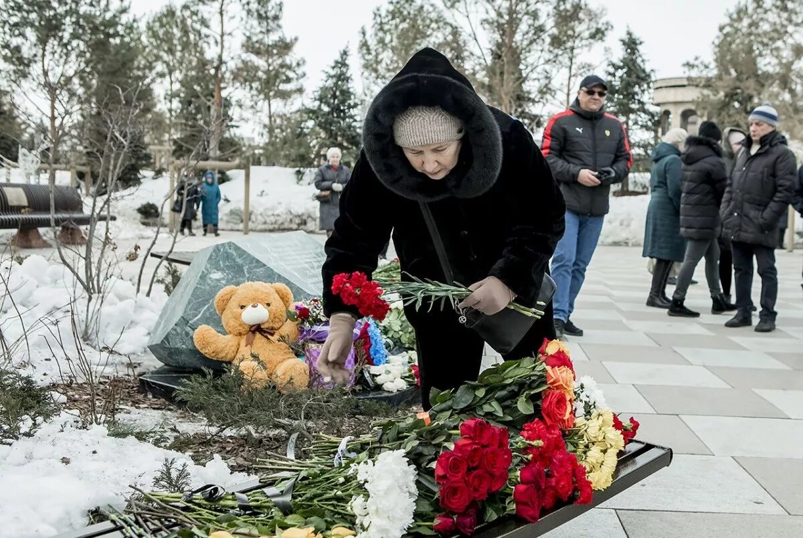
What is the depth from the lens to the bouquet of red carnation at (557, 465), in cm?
218.8
